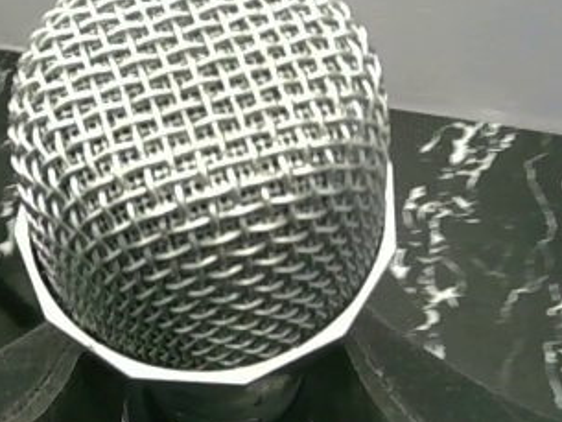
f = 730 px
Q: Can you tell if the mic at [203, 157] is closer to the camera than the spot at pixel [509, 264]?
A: Yes.
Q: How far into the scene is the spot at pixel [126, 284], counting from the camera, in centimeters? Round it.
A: It's roughly 9 centimeters from the lens.
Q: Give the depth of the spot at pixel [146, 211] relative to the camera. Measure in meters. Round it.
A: Maybe 0.08 meters.
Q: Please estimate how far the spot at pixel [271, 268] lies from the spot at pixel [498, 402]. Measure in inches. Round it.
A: roughly 1 inch
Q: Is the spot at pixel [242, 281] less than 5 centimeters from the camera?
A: No.
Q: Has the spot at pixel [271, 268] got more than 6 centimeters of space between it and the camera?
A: Yes.
